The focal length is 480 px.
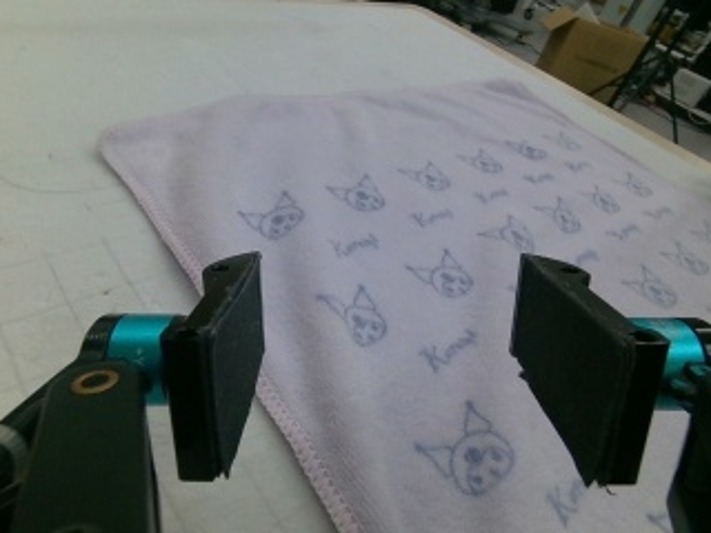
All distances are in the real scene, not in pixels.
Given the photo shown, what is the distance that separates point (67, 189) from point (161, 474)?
130 millimetres

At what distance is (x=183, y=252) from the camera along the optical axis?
183mm

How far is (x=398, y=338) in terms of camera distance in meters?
0.179

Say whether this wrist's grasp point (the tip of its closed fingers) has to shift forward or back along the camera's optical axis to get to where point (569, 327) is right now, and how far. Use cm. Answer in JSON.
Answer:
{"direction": "back", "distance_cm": 2.8}

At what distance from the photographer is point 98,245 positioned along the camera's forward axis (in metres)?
0.174

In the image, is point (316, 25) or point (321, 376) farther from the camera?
point (316, 25)

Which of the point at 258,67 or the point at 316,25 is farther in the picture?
the point at 316,25

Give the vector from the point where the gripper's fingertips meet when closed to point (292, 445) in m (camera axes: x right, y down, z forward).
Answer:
(-0.026, 0.045, 0.026)

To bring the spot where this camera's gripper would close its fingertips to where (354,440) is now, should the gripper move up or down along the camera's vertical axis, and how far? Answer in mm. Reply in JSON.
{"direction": "down", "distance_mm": 46}

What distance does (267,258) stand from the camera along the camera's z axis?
19.2 cm

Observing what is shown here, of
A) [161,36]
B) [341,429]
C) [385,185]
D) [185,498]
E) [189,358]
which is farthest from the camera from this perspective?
[161,36]

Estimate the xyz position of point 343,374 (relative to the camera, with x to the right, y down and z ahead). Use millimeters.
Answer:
(-4, 36, 161)

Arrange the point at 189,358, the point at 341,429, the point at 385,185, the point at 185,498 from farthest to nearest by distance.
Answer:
the point at 385,185, the point at 341,429, the point at 185,498, the point at 189,358

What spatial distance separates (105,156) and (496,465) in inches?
7.97

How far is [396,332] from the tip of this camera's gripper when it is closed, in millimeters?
72

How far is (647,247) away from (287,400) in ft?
0.804

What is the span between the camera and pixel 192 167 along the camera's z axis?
22.4cm

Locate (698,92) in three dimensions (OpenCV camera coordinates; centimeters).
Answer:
(191.8, -97.6, 272.6)

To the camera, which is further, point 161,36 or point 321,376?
point 161,36

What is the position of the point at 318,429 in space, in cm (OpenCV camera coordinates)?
(-1.1, 4.9, 14.4)

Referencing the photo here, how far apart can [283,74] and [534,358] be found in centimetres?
29.2

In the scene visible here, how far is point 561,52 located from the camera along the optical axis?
2.505m

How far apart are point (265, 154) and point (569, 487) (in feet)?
0.646

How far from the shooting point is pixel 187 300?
0.167m

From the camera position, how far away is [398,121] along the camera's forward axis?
1.062 ft

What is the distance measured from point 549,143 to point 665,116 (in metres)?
2.954

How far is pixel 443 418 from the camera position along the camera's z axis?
15.9cm
